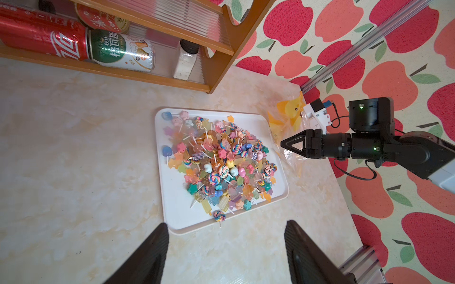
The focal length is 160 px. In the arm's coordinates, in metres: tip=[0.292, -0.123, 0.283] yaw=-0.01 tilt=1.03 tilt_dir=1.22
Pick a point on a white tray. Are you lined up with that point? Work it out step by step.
White tray: at (172, 211)
Where the gripper would land if lowered vertically: (155, 227)
Error right in the image ~ 0.028 m
Error up in the image ~ 0.026 m
Image right, in the arm's axes = (cos(yaw), sin(yaw)) = (cos(-0.01), sin(-0.01)) = (1.000, -0.010)
Image up, in the arm's axes = (-sin(yaw), cos(yaw)) = (0.010, 1.000)
Move = error right * image right + error up * image up = 0.028 * (1.000, -0.010) + 0.026 * (0.010, 1.000) = (0.028, 0.026) m
Goal = tip + move = (0.292, -0.123) + (0.028, 0.026) = (0.320, -0.097) m
Length of the move = sqrt(0.028**2 + 0.026**2) = 0.038 m
Lined up (within 0.02 m)? 0.038 >= 0.02, so no
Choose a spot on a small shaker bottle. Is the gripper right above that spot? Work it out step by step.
Small shaker bottle: at (184, 61)
Where the gripper would land if lowered vertically: (155, 227)
Error right in the image ~ -0.009 m (measured parallel to the ground, though from here the point appears right of the landing spot)
Error up in the image ~ 0.332 m
Image right, in the arm's axes = (cos(yaw), sin(yaw)) = (cos(-0.01), sin(-0.01)) = (1.000, -0.010)
Image up, in the arm's axes = (-sin(yaw), cos(yaw)) = (0.010, 1.000)
Move = error right * image right + error up * image up = -0.009 * (1.000, -0.010) + 0.332 * (0.010, 1.000) = (-0.006, 0.332) m
Goal = tip + move = (0.292, -0.123) + (-0.006, 0.332) = (0.286, 0.209) m
Length of the move = sqrt((-0.006)**2 + 0.332**2) = 0.332 m
Lined up (within 0.02 m)? 0.332 >= 0.02, so no
